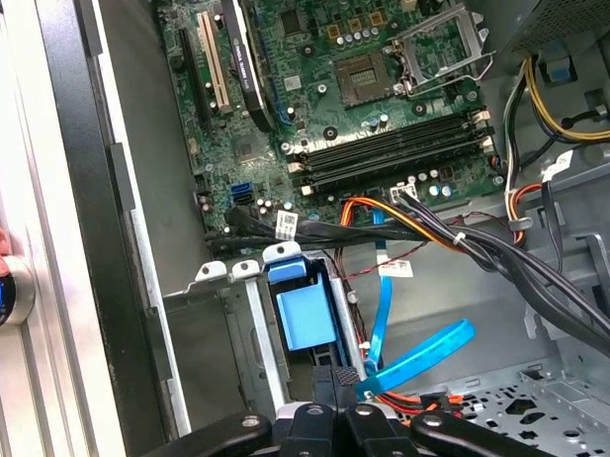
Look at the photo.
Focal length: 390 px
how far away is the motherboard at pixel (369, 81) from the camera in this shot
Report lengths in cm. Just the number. 32.5
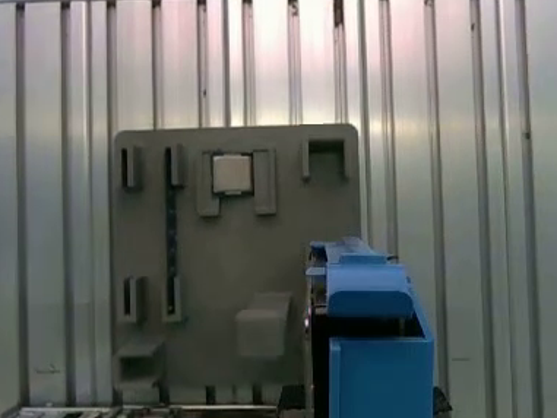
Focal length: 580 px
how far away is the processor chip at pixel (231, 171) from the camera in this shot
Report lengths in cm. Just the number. 48.8
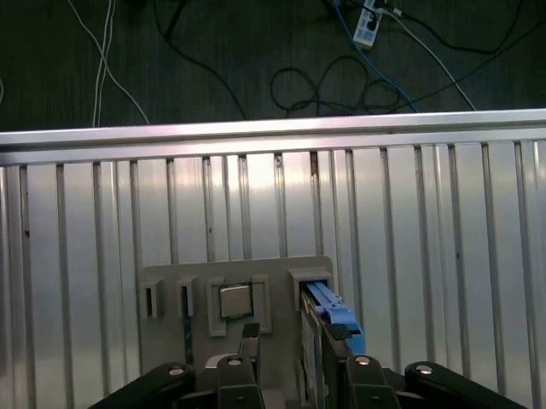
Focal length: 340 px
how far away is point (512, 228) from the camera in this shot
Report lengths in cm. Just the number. 38.7
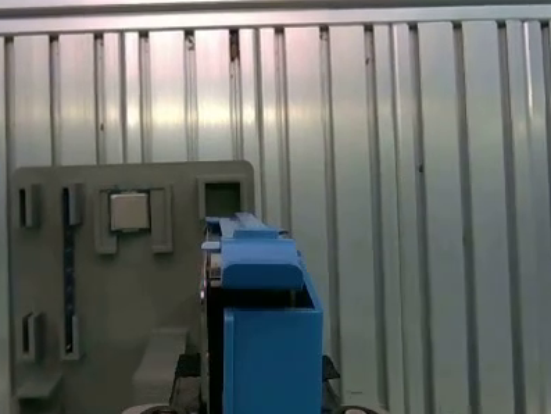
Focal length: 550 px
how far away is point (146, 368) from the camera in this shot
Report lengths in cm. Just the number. 35.2
